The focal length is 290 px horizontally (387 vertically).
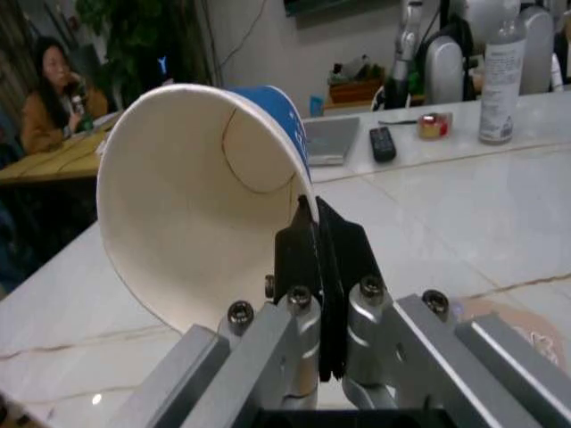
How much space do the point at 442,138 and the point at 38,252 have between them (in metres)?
2.31

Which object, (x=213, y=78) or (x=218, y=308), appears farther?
(x=213, y=78)

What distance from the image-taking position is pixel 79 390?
1.282ft

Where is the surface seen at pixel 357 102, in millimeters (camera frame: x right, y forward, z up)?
(532, 2046, 597)

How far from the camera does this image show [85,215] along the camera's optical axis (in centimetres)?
208.4

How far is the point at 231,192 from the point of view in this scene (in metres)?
0.20

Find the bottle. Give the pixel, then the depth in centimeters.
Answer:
[500, 77], 49.8 centimeters

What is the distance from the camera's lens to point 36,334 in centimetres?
49.7

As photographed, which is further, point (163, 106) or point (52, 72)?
point (52, 72)

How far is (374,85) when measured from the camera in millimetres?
1989

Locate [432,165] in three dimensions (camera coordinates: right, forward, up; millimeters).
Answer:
(285, 547, 71)

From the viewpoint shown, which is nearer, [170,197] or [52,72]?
[170,197]

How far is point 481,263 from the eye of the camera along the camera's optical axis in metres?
0.36

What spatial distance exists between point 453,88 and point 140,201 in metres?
0.85

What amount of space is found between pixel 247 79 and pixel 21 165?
1740 millimetres

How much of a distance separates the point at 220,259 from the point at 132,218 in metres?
0.06

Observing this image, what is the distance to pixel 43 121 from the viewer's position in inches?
70.69

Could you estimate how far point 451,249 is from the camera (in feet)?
1.29
